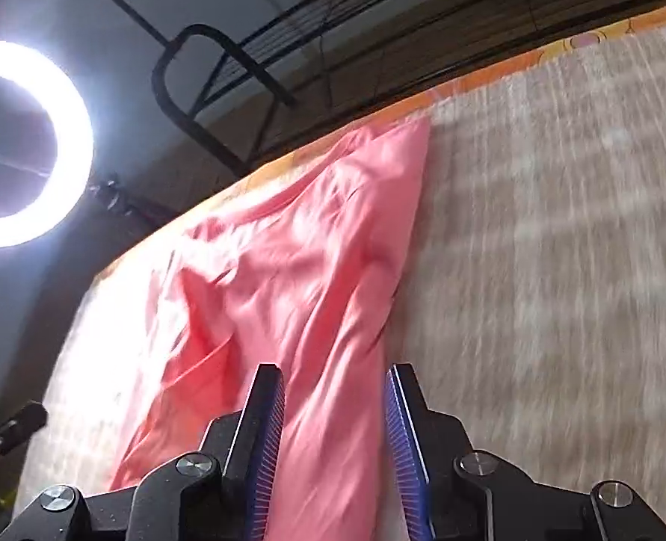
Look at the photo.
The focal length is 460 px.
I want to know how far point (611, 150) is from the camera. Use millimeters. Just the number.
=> 144
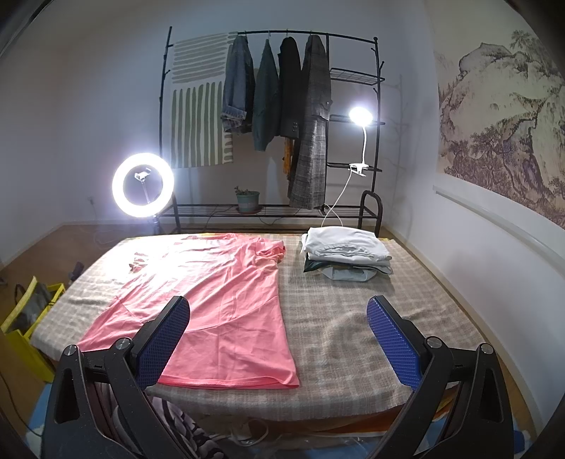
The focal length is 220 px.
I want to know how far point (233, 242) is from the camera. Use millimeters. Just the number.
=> 729
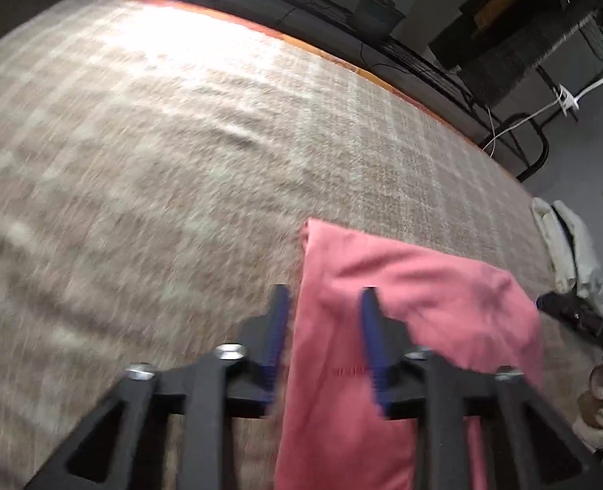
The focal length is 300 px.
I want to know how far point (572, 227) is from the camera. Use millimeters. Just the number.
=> 340
